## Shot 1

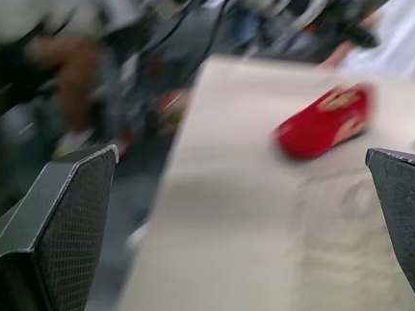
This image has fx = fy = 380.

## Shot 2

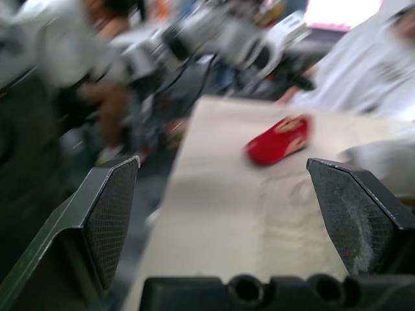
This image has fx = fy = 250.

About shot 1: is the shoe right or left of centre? Right
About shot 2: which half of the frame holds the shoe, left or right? Right
